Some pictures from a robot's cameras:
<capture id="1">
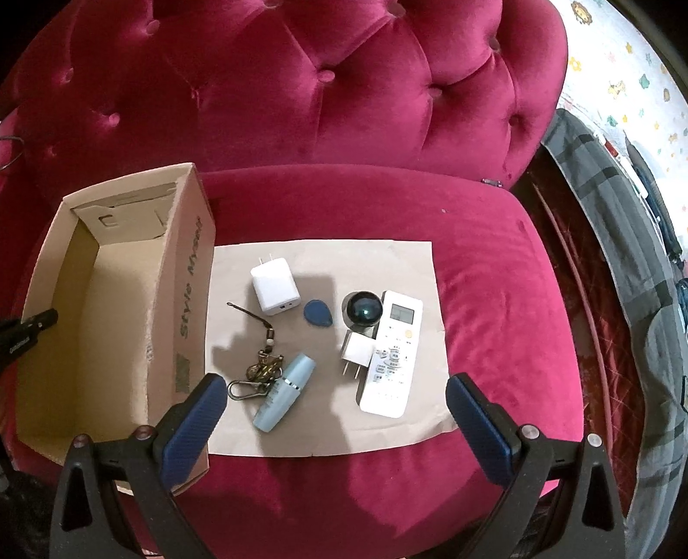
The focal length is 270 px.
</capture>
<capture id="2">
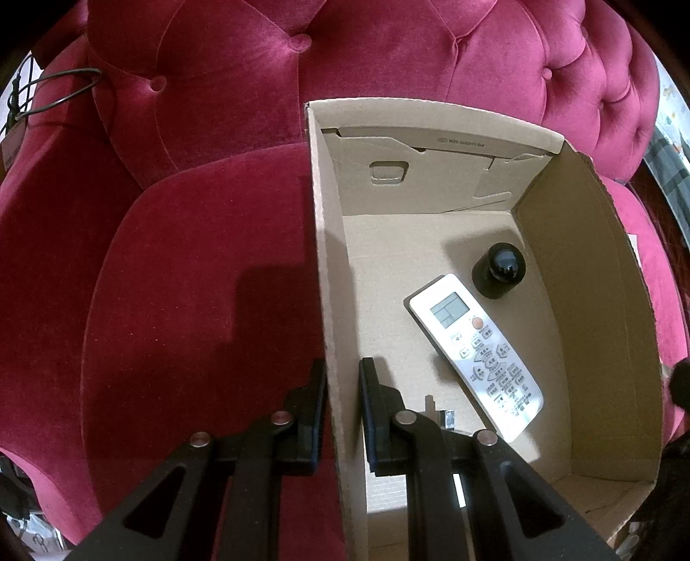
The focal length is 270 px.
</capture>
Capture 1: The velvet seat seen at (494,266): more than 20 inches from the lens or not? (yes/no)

No

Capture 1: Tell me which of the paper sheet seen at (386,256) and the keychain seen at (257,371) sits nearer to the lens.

The keychain

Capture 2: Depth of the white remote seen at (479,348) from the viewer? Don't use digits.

Seven inches

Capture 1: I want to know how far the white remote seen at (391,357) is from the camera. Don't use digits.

Ten inches

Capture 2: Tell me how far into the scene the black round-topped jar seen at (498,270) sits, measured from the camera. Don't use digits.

Seven inches

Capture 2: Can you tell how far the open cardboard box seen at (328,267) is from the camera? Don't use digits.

Four inches

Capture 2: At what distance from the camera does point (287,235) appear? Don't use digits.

Nine inches

